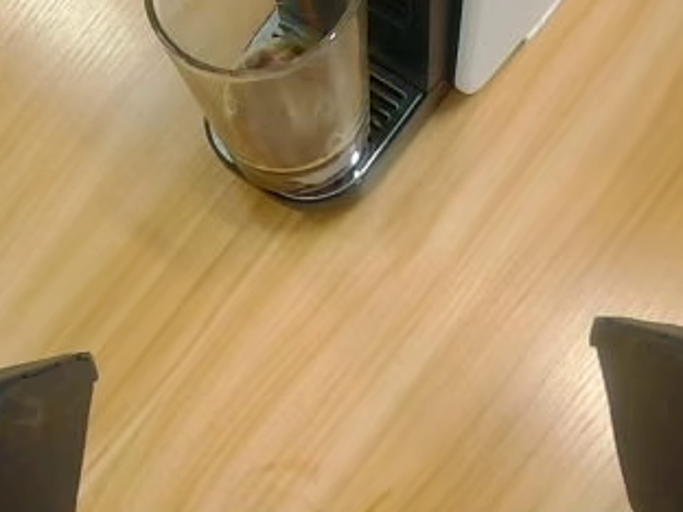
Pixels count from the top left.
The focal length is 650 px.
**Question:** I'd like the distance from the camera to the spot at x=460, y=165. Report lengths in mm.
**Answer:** 325

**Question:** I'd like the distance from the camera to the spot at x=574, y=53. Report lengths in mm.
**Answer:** 342

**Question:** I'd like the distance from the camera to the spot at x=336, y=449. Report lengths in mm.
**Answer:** 278

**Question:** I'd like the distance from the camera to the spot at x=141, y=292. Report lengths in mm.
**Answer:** 315

